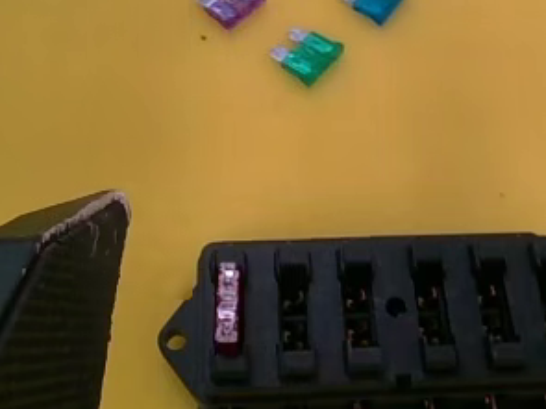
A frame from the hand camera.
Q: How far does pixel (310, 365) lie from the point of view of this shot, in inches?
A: approx. 6.2 in
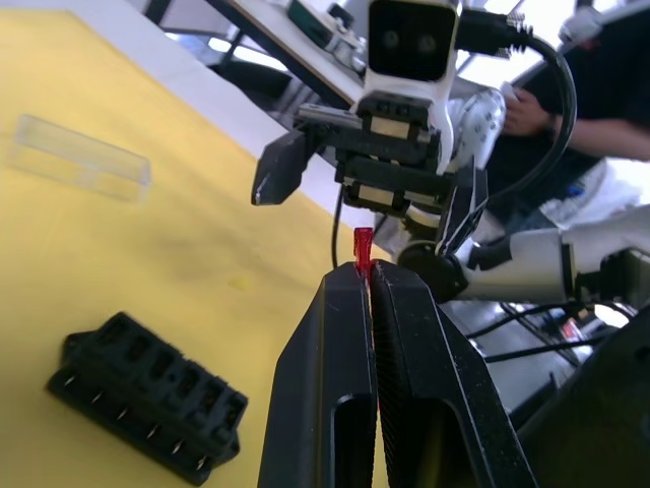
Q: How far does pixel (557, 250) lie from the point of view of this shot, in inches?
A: approx. 14.5 in
